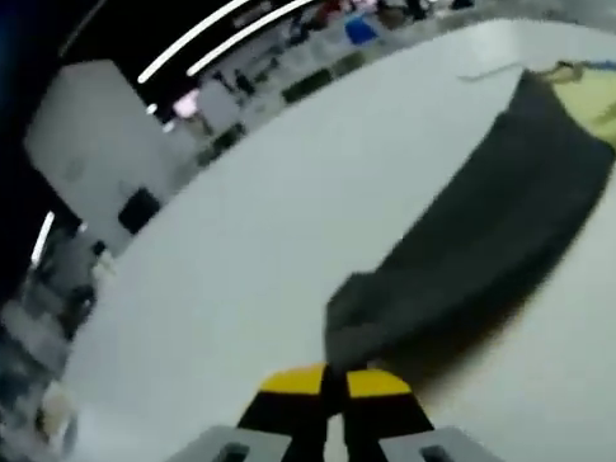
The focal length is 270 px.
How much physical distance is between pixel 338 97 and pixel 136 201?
7.005 feet

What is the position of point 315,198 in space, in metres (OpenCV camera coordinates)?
(0.009, -0.039, 0.323)

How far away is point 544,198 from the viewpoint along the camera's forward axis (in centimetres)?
13.5

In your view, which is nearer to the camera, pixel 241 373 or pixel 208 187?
pixel 241 373

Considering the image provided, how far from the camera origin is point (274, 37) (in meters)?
5.466

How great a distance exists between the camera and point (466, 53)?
1.513 ft

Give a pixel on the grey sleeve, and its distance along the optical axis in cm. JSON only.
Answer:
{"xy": [474, 240], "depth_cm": 15.0}

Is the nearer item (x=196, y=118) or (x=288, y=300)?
(x=288, y=300)

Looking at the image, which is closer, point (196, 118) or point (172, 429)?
point (172, 429)

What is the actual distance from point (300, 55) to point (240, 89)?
193.01 inches

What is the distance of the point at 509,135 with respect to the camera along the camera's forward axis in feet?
0.656

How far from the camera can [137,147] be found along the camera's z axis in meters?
2.244

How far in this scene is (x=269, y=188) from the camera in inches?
16.98

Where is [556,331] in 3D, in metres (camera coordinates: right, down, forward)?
(0.130, 0.051, 0.089)

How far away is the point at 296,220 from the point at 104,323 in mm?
684

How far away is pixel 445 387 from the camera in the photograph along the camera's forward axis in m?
0.111

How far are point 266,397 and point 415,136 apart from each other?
318mm

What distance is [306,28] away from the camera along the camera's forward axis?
4971 millimetres
